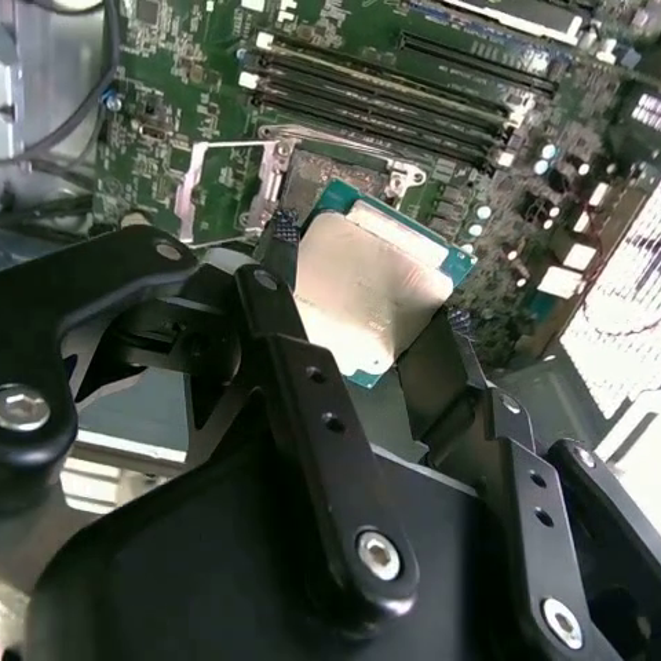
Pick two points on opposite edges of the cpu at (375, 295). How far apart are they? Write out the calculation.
Actual size: about 4.2 cm
Edges: (299, 246), (424, 327)
Apparent size = sqrt((424 - 299)^2 + (327 - 246)^2) = 149 px
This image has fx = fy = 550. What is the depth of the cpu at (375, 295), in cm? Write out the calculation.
Distance from the camera = focal length * actual size / apparent size = 550 * 4.2 / 149 = 15.5 cm
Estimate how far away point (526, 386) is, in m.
0.337
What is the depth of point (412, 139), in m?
0.316
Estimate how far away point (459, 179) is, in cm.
32.9
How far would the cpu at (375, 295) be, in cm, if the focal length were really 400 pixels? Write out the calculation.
Distance from the camera = focal length * actual size / apparent size = 400 * 4.2 / 149 = 11.3 cm
